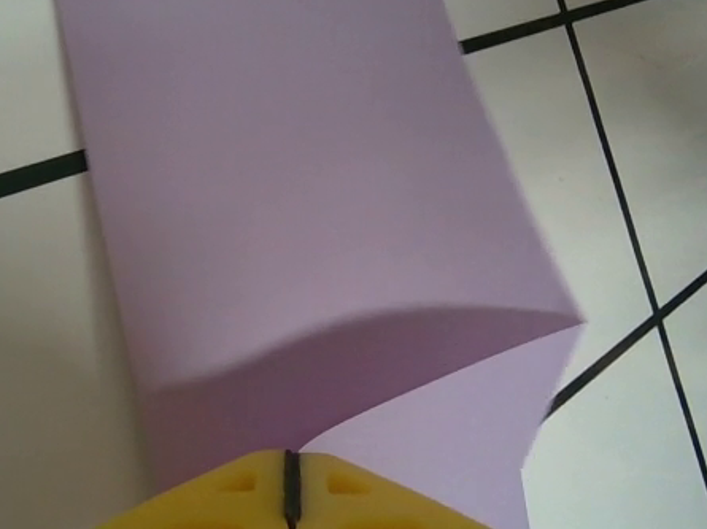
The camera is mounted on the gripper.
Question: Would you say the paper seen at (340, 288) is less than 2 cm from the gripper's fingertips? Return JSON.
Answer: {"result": false}

